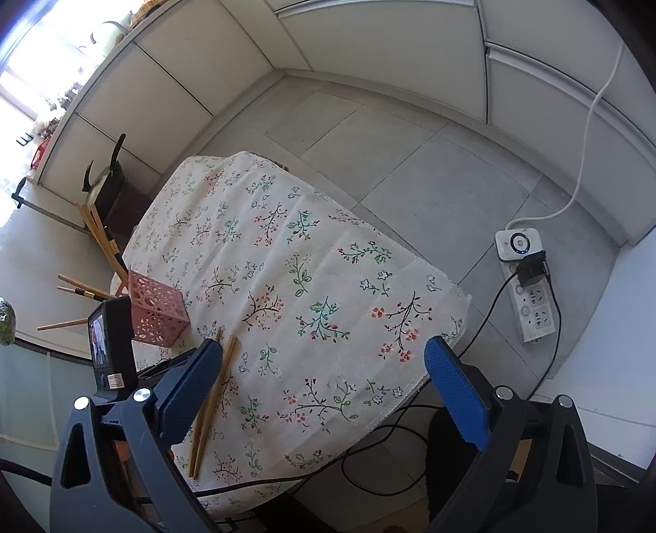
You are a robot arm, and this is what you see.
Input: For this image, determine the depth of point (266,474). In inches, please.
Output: roughly 7.9 inches
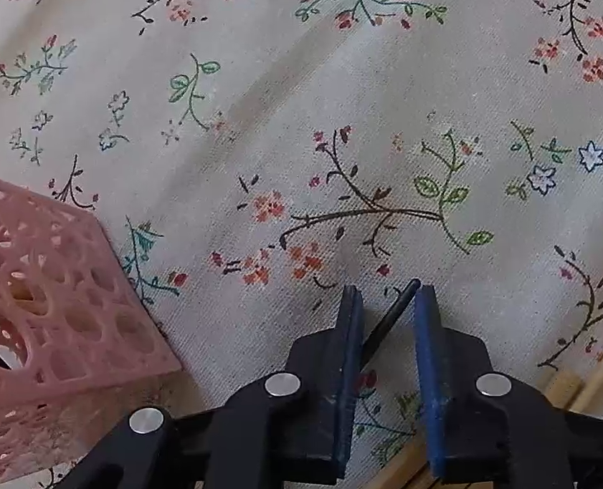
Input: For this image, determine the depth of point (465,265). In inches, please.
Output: roughly 4.8 inches
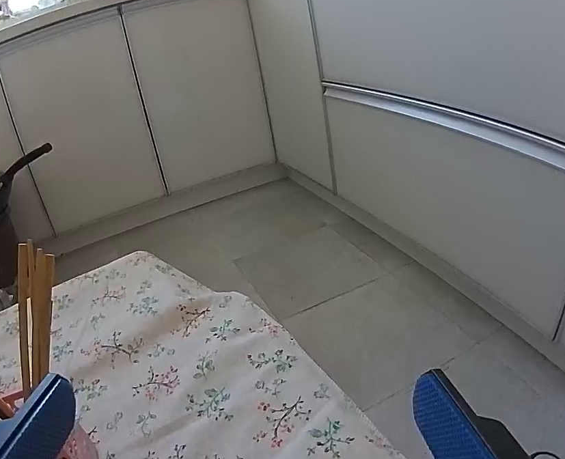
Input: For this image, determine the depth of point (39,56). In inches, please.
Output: roughly 40.1 inches
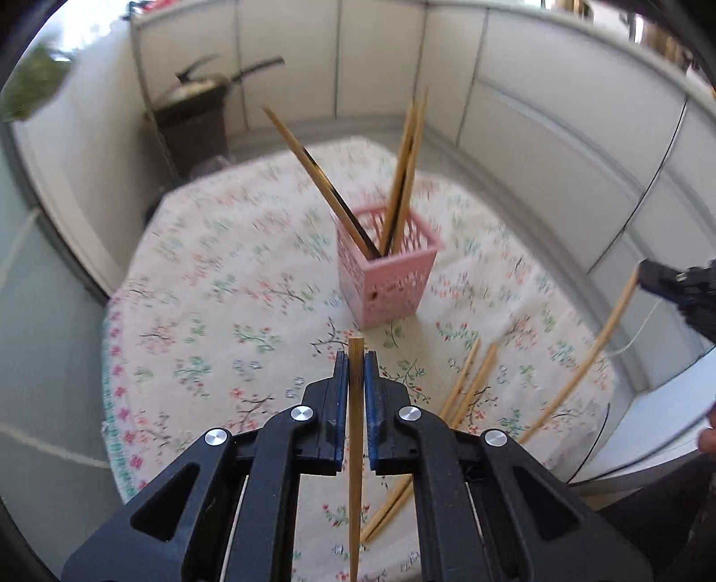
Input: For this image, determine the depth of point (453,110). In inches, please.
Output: roughly 36.5 inches
